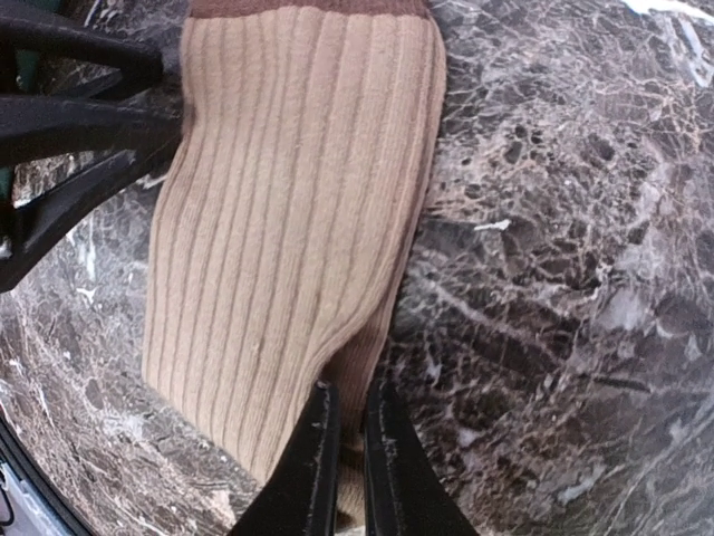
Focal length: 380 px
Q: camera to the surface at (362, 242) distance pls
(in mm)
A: about 91 millimetres
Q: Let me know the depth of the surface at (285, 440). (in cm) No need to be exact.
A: about 10 centimetres
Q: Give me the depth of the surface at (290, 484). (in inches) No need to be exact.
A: about 2 inches
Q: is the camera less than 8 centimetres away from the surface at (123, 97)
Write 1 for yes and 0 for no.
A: 0
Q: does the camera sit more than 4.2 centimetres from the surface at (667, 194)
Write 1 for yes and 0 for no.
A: 1
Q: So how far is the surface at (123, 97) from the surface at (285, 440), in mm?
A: about 133 millimetres
